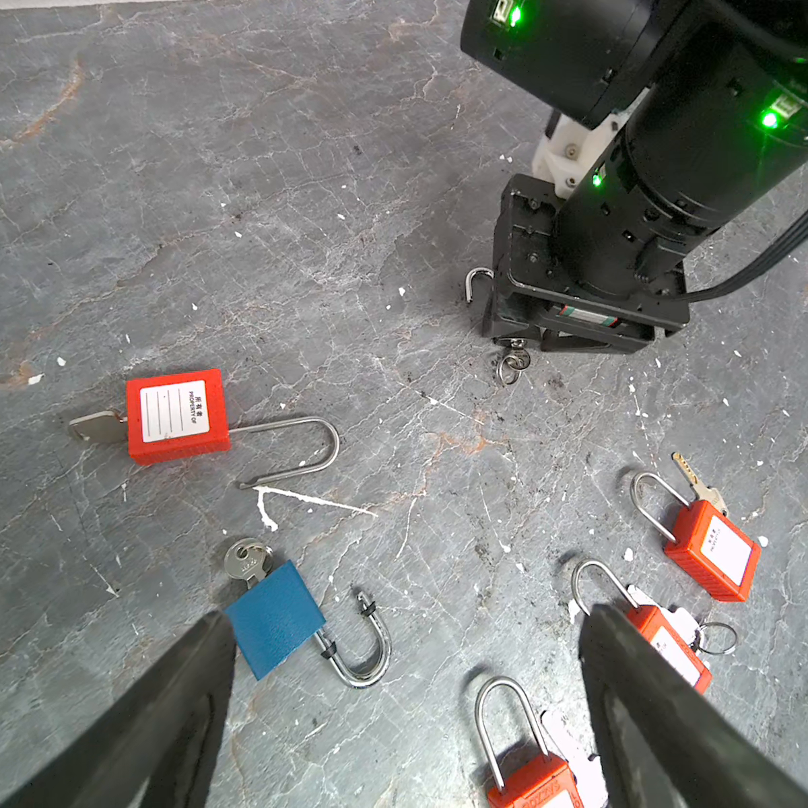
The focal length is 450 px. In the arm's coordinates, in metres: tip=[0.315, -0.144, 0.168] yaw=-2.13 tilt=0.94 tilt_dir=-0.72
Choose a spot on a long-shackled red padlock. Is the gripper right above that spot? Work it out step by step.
Long-shackled red padlock: pixel (177, 416)
Going straight down, the gripper lands at: (339, 630)
Offset right in the picture ≈ -0.088 m
Offset up in the picture ≈ 0.092 m
Picture right, in the arm's axes = (cos(yaw), sin(yaw)) = (cos(-2.13), sin(-2.13)) = (-0.531, -0.848)
Picture up, in the arm's axes = (-sin(yaw), cos(yaw)) = (0.848, -0.531)
Move = offset right · picture right + offset up · picture up = -0.088 · (-0.531, -0.848) + 0.092 · (0.848, -0.531) = (0.125, 0.026) m
Goal = tip + move = (0.315, -0.144) + (0.125, 0.026) = (0.440, -0.118) m
Length of the move = √(0.125² + 0.026²) = 0.128 m
Lined up (within 0.02 m)? 0.128 ≥ 0.02, so no
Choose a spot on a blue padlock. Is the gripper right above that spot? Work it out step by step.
Blue padlock: pixel (275, 620)
Going straight down, the gripper lands at: (339, 630)
Offset right in the picture ≈ -0.031 m
Offset up in the picture ≈ 0.005 m
Picture right, in the arm's axes = (cos(yaw), sin(yaw)) = (cos(-2.13), sin(-2.13)) = (-0.531, -0.848)
Picture up, in the arm's axes = (-sin(yaw), cos(yaw)) = (0.848, -0.531)
Move = offset right · picture right + offset up · picture up = -0.031 · (-0.531, -0.848) + 0.005 · (0.848, -0.531) = (0.021, 0.024) m
Goal = tip + move = (0.315, -0.144) + (0.021, 0.024) = (0.336, -0.120) m
Length of the move = √(0.021² + 0.024²) = 0.032 m
Lined up (within 0.02 m)? 0.032 ≥ 0.02, so no
